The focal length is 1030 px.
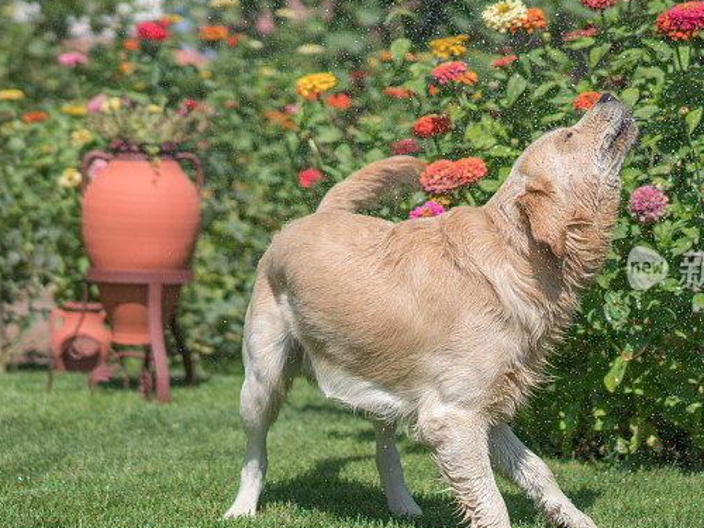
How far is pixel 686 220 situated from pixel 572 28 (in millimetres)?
1143

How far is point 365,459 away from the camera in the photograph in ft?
16.3

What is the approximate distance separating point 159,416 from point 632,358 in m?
2.84

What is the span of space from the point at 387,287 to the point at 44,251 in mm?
4545

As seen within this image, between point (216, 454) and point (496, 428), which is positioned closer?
point (496, 428)

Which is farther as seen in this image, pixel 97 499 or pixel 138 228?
pixel 138 228

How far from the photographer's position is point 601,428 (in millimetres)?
4450

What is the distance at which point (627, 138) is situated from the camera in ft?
10.8

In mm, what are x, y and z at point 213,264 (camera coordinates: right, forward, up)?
(-983, 7341, 0)

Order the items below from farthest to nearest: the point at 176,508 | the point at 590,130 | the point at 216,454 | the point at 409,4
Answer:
the point at 409,4 > the point at 216,454 > the point at 176,508 > the point at 590,130

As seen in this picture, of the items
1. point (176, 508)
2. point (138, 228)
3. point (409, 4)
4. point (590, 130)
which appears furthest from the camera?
point (409, 4)

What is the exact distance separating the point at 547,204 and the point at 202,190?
397 cm

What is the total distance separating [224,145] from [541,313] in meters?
4.63

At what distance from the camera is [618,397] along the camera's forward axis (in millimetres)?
4461

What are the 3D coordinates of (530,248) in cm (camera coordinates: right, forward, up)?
(57, 329, 5)

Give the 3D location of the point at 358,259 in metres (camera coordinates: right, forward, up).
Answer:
(0.02, 3.57, 0.01)

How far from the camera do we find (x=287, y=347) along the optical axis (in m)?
3.80

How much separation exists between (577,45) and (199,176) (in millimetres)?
2985

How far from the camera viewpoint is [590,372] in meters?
4.40

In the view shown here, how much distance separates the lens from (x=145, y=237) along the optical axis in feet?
20.7

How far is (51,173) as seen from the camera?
7473mm

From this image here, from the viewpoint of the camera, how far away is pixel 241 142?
7073 millimetres

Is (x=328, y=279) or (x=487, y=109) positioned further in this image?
(x=487, y=109)
